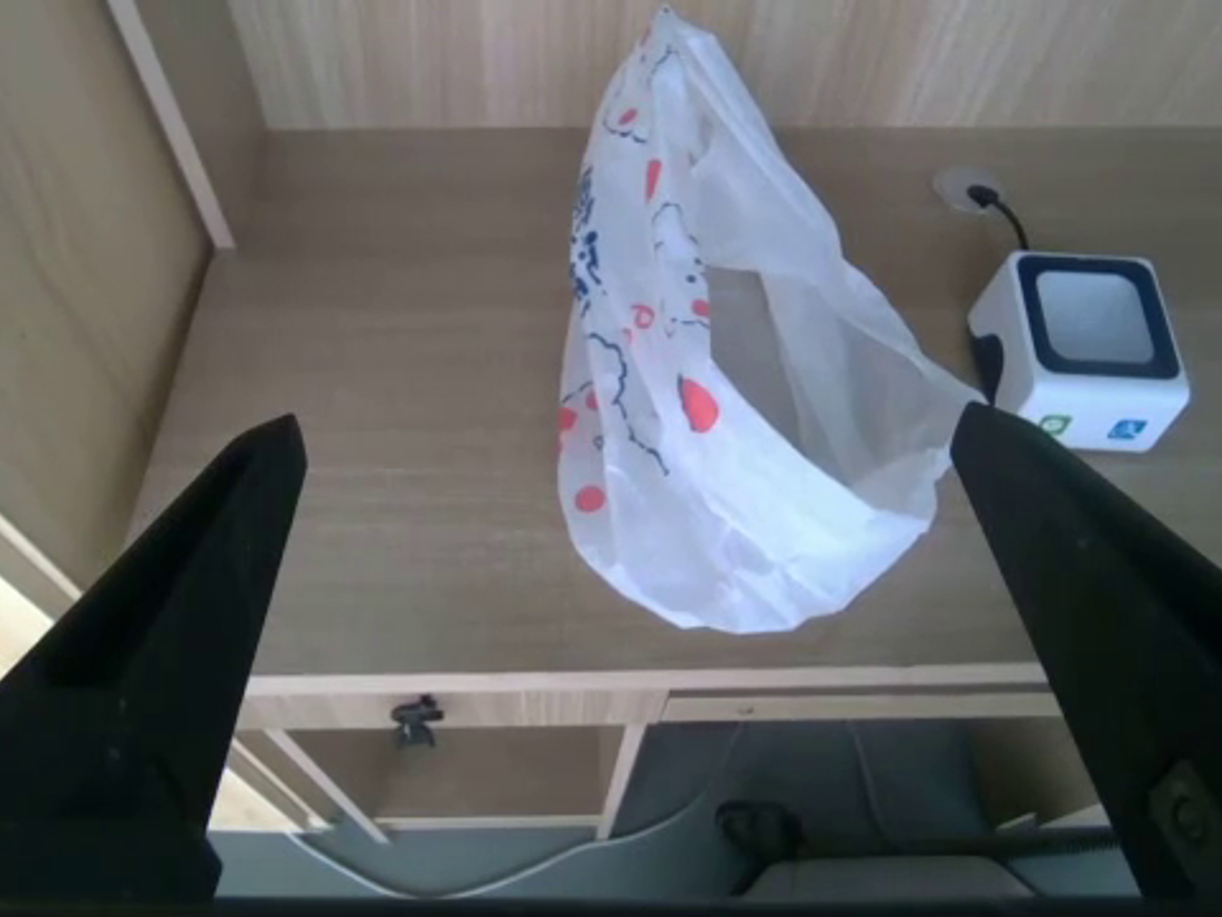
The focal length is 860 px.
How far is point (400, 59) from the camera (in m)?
0.668
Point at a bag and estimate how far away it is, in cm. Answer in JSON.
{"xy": [691, 495], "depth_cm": 44.0}
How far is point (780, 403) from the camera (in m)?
0.555
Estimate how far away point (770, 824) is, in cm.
108.8
